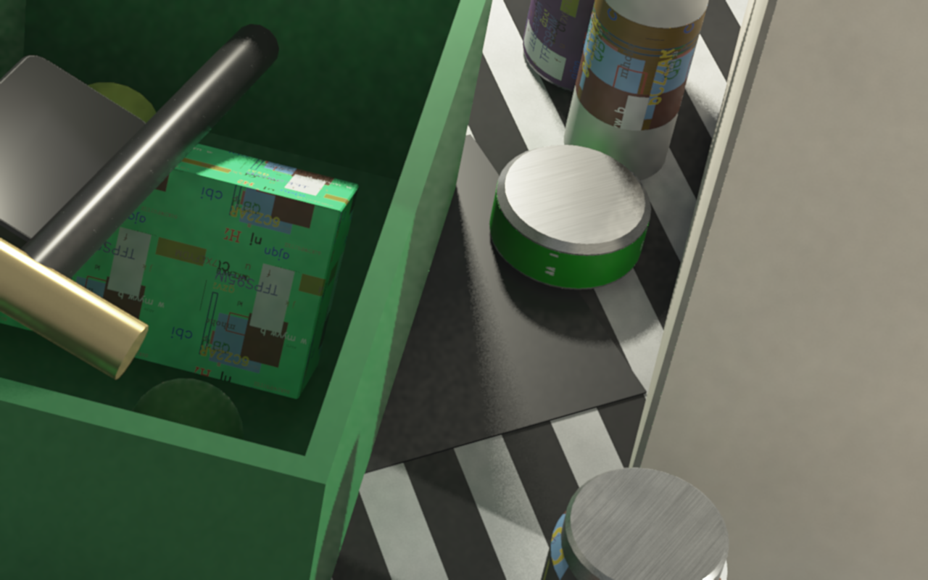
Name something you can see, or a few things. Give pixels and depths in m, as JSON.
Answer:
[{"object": "can", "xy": [569, 217], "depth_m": 1.461}]

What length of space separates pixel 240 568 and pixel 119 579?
0.060m

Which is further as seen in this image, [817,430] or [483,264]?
[483,264]

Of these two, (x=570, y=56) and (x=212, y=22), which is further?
(x=570, y=56)

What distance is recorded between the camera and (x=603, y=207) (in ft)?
4.824

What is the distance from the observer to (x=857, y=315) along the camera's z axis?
3.904ft

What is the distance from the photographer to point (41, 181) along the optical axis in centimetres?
125.9

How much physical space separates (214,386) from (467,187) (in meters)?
0.215

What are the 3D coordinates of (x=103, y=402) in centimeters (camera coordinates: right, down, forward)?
(-18.1, 5.6, 136.4)

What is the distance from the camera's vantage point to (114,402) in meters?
1.365

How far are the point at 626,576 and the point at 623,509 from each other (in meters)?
0.037

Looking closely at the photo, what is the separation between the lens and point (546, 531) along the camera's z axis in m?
1.354

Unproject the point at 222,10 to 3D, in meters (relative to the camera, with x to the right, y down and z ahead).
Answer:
(-0.128, -0.149, 1.451)

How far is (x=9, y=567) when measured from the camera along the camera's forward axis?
1.213 metres

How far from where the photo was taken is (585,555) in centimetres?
114.9

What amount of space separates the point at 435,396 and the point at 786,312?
26.2 centimetres

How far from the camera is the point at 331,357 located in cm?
140.8

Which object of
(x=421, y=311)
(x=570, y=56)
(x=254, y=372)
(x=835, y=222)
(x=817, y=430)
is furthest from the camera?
(x=570, y=56)
